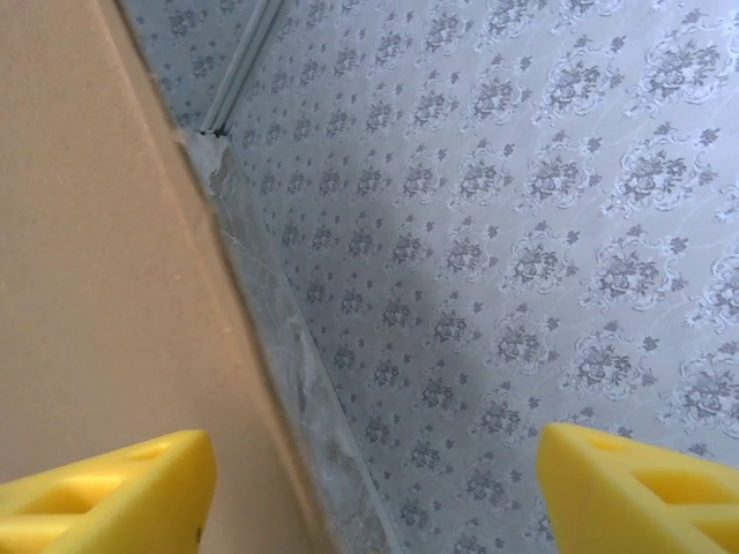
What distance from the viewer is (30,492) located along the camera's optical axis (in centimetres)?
6.7

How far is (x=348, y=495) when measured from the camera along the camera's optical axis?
0.589 metres

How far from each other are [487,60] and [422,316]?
30.4 centimetres

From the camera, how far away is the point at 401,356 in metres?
0.596

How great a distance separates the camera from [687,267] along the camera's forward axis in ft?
1.204

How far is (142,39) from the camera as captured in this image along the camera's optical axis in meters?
0.713

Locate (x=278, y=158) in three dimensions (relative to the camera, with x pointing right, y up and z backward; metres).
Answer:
(-0.160, 0.206, -0.781)

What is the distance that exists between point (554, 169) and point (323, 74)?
0.406 m

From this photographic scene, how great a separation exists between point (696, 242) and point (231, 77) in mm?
774

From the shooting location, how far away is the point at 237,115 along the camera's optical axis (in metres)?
0.875

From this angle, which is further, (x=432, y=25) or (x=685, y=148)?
(x=432, y=25)

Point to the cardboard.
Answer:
(94,290)

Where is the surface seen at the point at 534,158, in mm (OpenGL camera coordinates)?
(166, 121, -456)

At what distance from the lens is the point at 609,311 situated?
41.1 cm

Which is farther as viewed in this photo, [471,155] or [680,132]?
[471,155]

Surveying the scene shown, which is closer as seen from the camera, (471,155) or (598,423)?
(598,423)

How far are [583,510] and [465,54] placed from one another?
20.73 inches

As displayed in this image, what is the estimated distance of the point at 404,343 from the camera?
590 mm
